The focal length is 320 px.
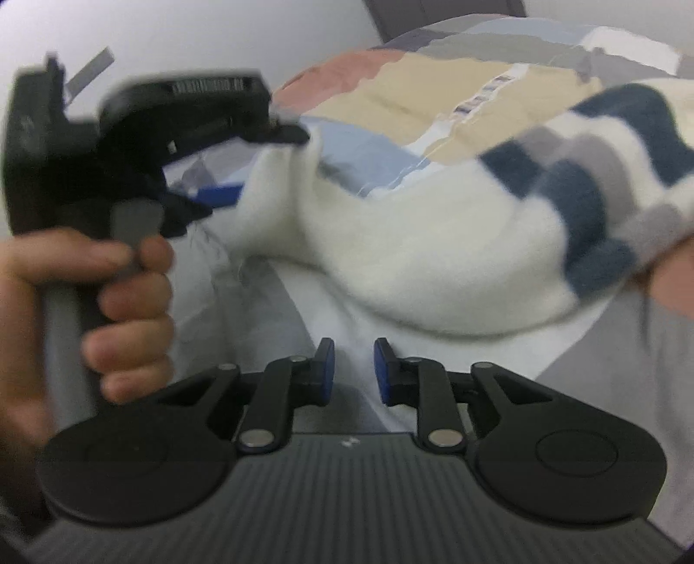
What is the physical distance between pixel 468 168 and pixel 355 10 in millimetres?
1915

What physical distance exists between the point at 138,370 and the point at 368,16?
2103mm

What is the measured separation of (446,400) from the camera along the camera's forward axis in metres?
0.074

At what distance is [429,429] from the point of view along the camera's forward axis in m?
0.062

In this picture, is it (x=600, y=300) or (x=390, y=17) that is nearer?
(x=600, y=300)

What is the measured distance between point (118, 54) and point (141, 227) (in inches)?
65.48

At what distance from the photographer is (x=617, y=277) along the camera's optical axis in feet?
0.417

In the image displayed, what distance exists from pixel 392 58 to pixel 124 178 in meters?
0.663

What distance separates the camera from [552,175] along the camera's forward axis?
144 millimetres

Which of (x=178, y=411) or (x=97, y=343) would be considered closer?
(x=178, y=411)

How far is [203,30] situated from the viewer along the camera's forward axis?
1.132 metres

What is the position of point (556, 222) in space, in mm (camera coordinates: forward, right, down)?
(134, 96, -27)

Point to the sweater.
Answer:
(416, 260)

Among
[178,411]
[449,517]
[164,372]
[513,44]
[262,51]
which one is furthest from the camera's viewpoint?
[262,51]

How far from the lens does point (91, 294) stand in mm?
114

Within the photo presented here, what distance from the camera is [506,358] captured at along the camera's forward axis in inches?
5.70

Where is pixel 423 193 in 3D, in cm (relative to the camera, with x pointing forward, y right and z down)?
(22.2, 4.8, -6.0)

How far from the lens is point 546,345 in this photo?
0.141m
